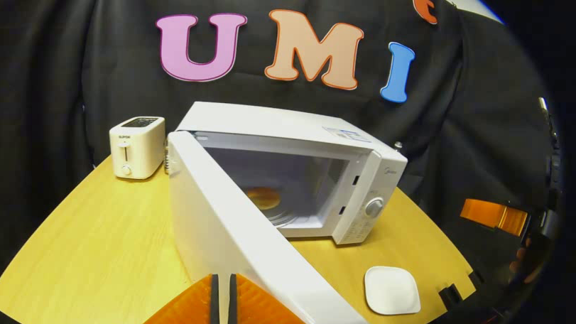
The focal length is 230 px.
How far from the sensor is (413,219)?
0.63 metres

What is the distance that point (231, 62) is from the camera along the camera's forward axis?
2.193 feet

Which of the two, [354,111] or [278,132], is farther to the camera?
[354,111]

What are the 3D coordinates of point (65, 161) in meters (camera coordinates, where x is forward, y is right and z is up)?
(0.516, -0.773, 0.026)

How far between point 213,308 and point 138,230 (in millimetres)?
386

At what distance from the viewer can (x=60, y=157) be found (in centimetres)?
48.9

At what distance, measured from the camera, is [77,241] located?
264 millimetres

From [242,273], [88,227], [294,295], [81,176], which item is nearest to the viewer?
[294,295]

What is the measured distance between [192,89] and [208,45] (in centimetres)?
18.9

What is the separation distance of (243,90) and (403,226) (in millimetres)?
689

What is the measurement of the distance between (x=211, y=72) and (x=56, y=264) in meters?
0.74

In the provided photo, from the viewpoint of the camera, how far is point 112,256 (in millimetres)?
277

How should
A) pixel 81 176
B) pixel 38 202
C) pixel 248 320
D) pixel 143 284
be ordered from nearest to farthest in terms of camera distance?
pixel 248 320 → pixel 143 284 → pixel 38 202 → pixel 81 176

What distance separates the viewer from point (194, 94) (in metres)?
0.70

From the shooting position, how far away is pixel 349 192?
1.404 ft

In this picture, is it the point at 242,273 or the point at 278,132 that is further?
the point at 278,132

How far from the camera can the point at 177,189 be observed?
9.87 inches

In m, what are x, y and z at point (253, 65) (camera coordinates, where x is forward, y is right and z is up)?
(0.679, -0.091, 0.362)

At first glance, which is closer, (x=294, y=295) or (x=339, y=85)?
(x=294, y=295)

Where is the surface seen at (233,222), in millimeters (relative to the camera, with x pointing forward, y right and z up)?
(150, -37, -48)

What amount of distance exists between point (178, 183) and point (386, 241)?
50.4cm

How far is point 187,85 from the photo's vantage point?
681 millimetres

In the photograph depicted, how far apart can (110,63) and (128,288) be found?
2.669 ft
